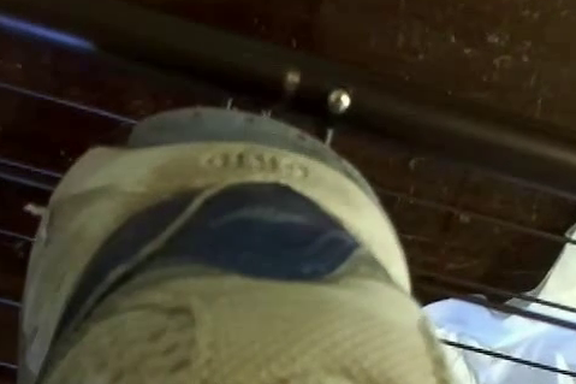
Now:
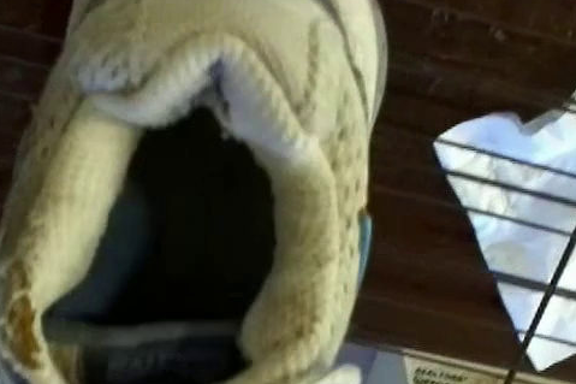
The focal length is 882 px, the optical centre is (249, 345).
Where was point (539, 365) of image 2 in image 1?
out of view
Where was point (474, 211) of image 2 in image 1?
out of view
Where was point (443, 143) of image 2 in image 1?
hidden
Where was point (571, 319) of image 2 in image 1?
out of view
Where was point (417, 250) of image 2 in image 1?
out of view
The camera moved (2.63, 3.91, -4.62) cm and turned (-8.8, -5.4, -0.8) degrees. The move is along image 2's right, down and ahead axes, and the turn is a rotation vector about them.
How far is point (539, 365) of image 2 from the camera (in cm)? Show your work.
Match in image 1: out of view, so can't triangulate
Estimated depth ~ 69.6 cm
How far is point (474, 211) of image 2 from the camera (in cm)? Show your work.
Match in image 1: out of view, so can't triangulate
Estimated depth ~ 62.0 cm
